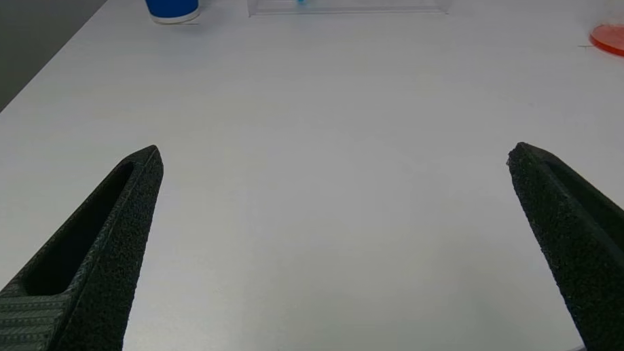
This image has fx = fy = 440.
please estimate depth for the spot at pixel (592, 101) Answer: 14.8 inches
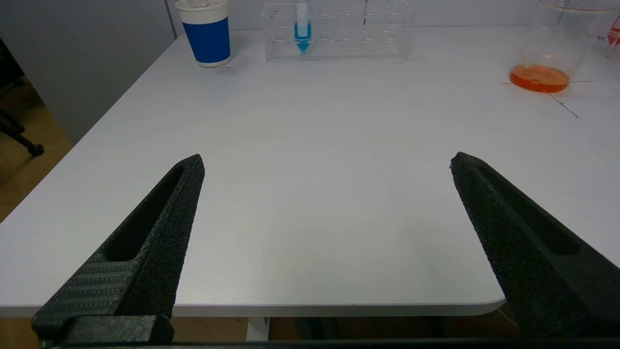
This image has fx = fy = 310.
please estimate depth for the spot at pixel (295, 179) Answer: 12.2 inches
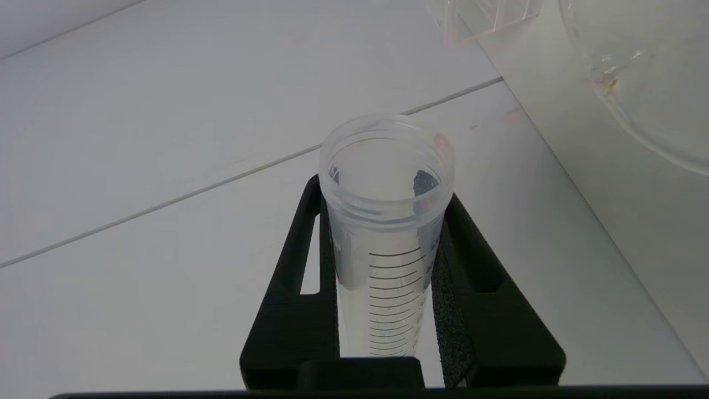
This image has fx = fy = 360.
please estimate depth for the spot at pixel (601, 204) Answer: 12.2 inches
